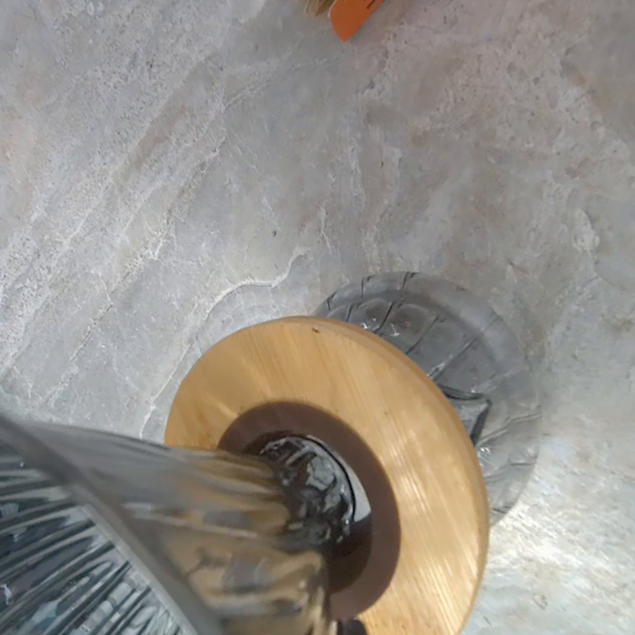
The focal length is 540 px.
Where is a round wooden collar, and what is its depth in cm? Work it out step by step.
Pixel: (304, 377)
Edges: (229, 336), (473, 600)
Size in the image = √((473 − 229)² + (600 − 336)²) = 359 px
Physical size ≈ 9.0 cm
Depth = focal length × physical size / size in the image = 540 × 9.0 / 359 = 13.5 cm
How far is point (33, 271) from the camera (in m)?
0.36
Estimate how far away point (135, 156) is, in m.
0.30
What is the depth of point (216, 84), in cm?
26.9
